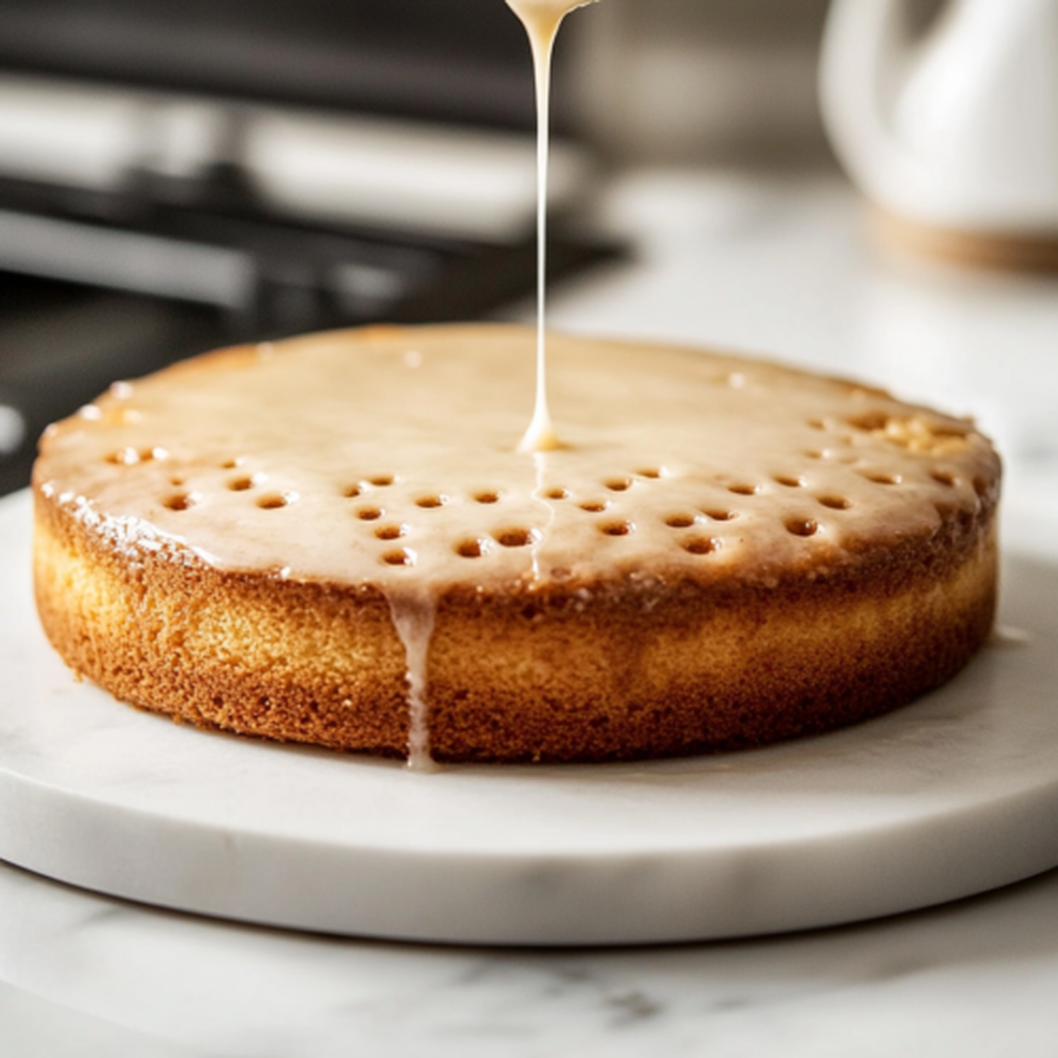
Q: is the round cake @ (508, 555) closer than 1000 millimeters to the camera
1: No 2: Yes
A: 2
Q: What's the distance to point (714, 896) from the camera position?
1: 835 millimeters 2: 349 millimeters 3: 1292 millimeters 4: 540 millimeters
A: 4
Q: Compute the depth of point (125, 817) in camera coordinates.
1: 924 millimeters 2: 550 millimeters
A: 2
Q: What's the distance from my viewpoint to point (326, 538)?
1: 589 millimeters 2: 1111 millimeters 3: 312 millimeters 4: 166 millimeters
A: 1
